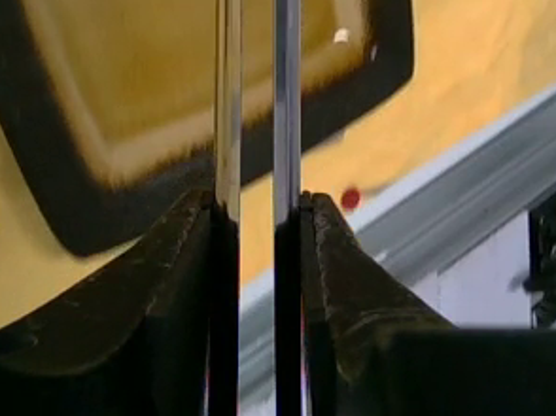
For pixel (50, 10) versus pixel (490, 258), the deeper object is pixel (490, 258).
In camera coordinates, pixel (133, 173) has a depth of 293 mm.
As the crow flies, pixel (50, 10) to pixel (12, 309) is 118 mm.
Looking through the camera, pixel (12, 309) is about 297 mm away.
